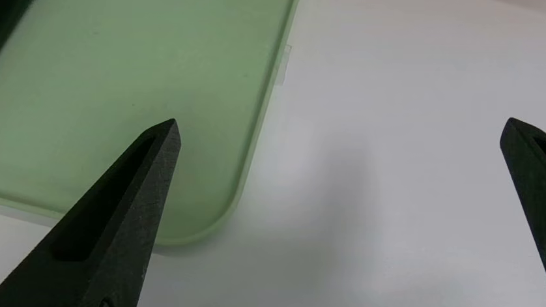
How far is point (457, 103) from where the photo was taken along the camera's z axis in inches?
10.27

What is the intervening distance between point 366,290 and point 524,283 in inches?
3.46

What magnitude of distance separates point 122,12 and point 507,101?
0.252m

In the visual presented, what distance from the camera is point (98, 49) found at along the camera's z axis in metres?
0.259

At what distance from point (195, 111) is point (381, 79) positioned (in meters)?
0.117

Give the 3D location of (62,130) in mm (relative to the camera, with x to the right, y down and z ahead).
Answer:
(-114, -12, 238)

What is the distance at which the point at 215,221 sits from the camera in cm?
22.3

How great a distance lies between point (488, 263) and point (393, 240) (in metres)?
0.053

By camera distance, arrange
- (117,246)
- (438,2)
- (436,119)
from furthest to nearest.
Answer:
(438,2) → (436,119) → (117,246)

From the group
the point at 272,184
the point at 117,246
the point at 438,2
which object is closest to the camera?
the point at 117,246

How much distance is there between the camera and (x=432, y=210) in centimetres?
23.2

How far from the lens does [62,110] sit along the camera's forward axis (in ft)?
0.796

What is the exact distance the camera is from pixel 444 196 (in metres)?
0.236

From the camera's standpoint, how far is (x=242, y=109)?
249mm

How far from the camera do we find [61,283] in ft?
0.230

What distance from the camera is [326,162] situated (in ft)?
0.788

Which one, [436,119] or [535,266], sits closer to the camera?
[535,266]

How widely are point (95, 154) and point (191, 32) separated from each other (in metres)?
0.095

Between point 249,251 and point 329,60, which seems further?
point 329,60

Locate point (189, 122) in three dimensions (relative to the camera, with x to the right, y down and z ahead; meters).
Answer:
(-0.047, -0.017, 0.244)

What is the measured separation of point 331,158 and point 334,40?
84 mm

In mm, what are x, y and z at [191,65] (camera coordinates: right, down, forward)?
(-49, -53, 259)

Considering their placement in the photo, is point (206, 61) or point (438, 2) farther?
point (438, 2)
